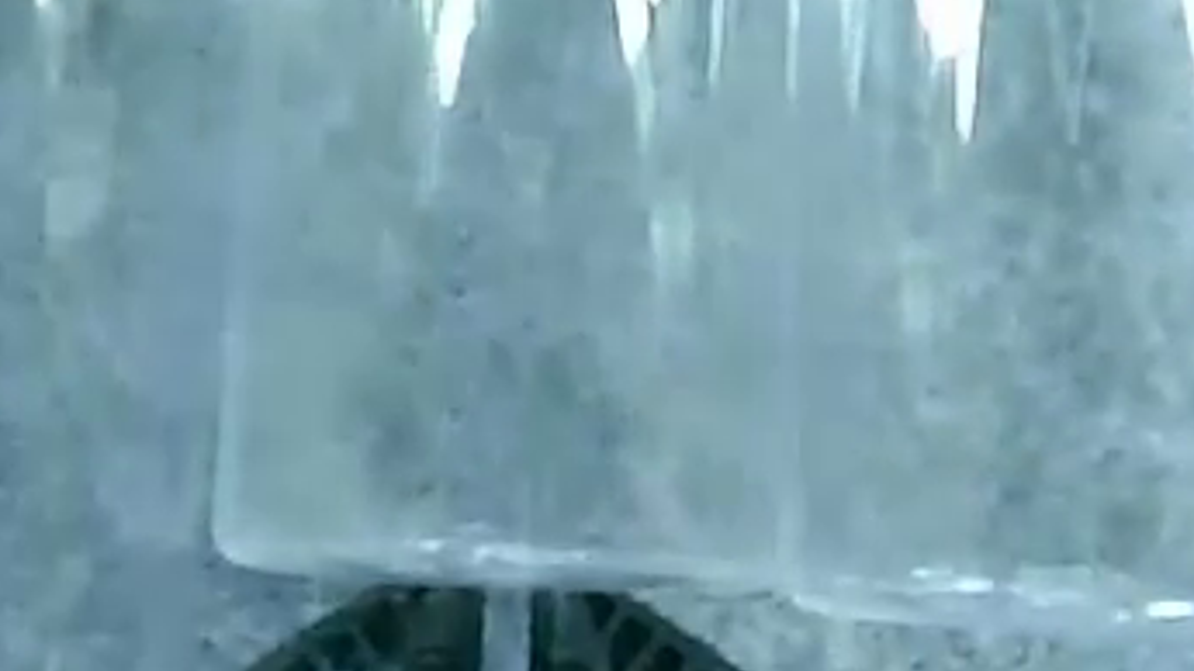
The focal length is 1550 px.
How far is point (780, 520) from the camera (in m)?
0.136
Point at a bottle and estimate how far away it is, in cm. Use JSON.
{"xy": [507, 171], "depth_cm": 14.0}
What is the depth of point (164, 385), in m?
0.134
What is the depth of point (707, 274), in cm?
14.1
